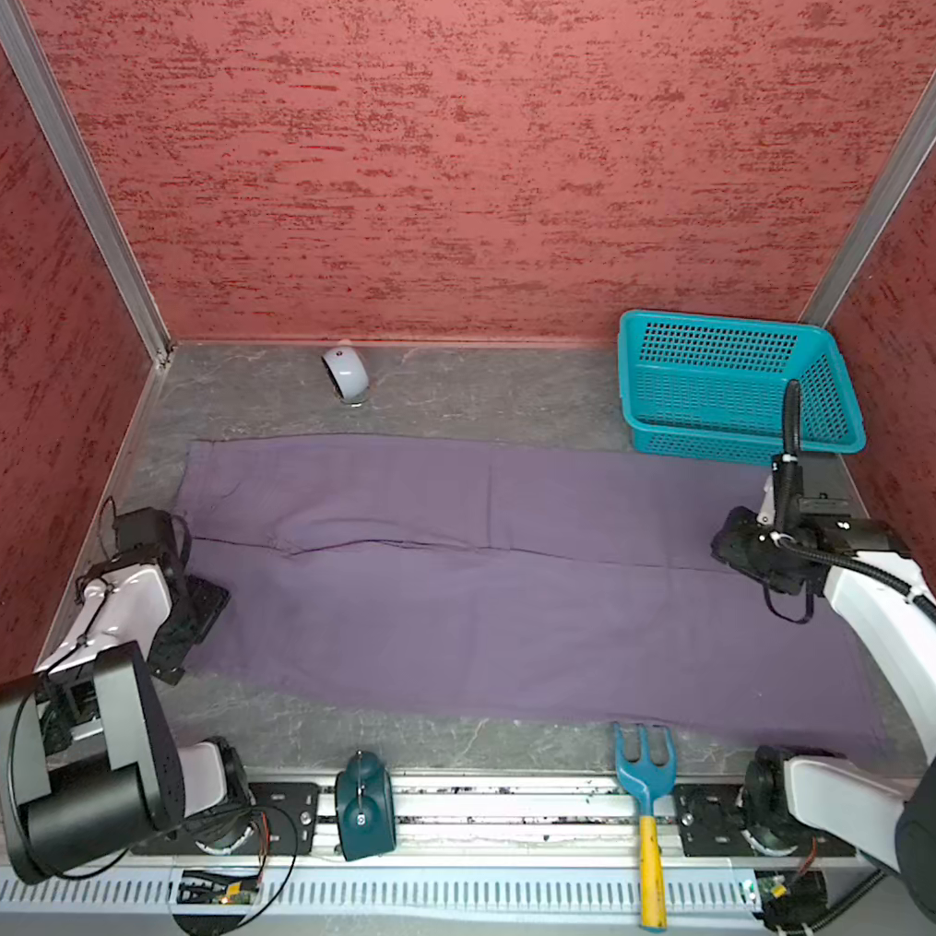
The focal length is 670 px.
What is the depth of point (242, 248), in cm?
110.8
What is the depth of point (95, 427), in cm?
107.5
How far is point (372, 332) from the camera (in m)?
1.26
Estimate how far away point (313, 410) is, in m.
1.14
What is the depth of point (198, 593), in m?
0.82
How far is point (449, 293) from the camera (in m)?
1.18
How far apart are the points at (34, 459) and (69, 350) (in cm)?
17.4
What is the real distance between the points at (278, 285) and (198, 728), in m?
0.70
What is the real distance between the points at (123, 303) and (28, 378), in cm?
31.0
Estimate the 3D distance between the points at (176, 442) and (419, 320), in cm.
46.8
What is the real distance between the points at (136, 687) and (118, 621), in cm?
9.3
